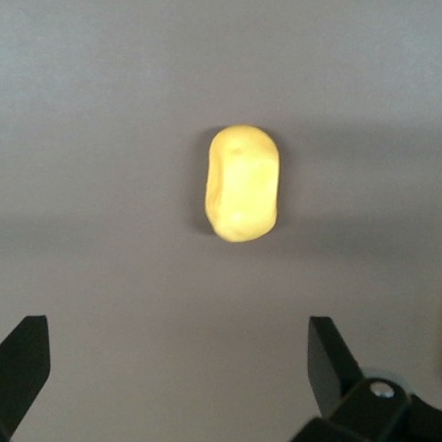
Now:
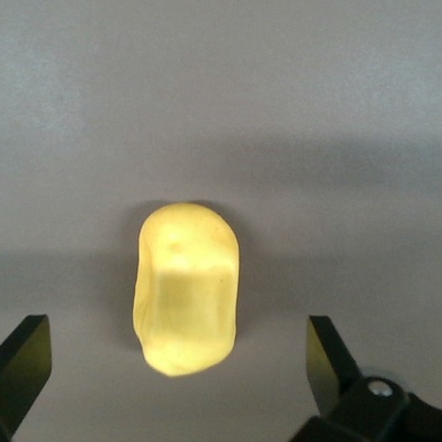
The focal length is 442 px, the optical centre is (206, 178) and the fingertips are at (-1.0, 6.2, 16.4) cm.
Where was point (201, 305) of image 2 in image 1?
[256, 189]
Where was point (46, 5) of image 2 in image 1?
out of view
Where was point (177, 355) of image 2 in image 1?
[237, 223]
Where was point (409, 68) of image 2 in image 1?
[403, 27]
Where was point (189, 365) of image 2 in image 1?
[245, 231]
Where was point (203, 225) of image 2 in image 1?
[255, 137]
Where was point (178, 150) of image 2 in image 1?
[236, 90]
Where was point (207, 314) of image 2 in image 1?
[260, 195]
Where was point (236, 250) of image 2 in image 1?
[277, 155]
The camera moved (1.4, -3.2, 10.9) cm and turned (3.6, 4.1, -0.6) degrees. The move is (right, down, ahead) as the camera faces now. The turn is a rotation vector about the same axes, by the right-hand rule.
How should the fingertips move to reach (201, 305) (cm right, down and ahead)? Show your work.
Match in image 1: (256, 189)
Lens distortion: small
Corrected for the turn = (256, 189) rotated by (-3.6, -4.1, 0.6) degrees = (224, 217)
Disparity in y = 217 − 305 = -88 px
Pixels from centre = 217 − 178 = 39 px
Depth = (focal length × move down − pixels from centre × move ahead) / disparity = (442 × (-3.2) − 39 × 10.9) / (-88) = (-1414.4 − 425.1) / (-88) = -1839.5 / (-88) = 20.9 cm
Right of the camera = (x − centre x) × depth / focal length = (201 − 206) × 20.9 / 442 = -0.2 cm
Down from the camera = (y − centre y) × depth / focal length = (305 − 178) × 20.9 / 442 = 6.0 cm
Offset = (right, down, depth) − fingertips = (-0.2, 6.0, 20.9) − (-1.0, 6.2, 16.4) = (0.8, -0.2, 4.5) cm
Between the fingers? no
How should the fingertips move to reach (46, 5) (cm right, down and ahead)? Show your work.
Match in image 1: out of view, so can't triangulate
Depth by eye ≈ 23.8 cm
Right of the camera = (x − centre x) × depth / focal length = (46 − 206) × 23.8 / 442 = -8.6 cm
Down from the camera = (y − centre y) × depth / focal length = (5 − 178) × 23.8 / 442 = -9.3 cm
Offset = (right, down, depth) − fingertips = (-8.6, -9.3, 23.8) − (-1.0, 6.2, 16.4) = (-7.6, -15.5, 7.4) cm
Between the fingers? no
